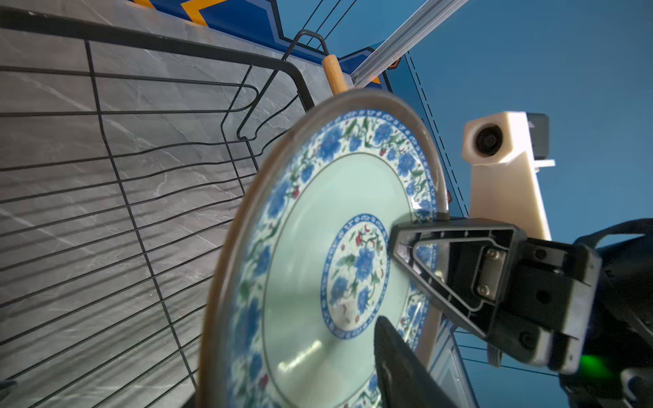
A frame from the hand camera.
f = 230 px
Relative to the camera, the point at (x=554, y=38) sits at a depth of 0.44 metres.
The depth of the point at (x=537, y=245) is 0.14 metres.
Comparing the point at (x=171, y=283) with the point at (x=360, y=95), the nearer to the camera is the point at (x=360, y=95).
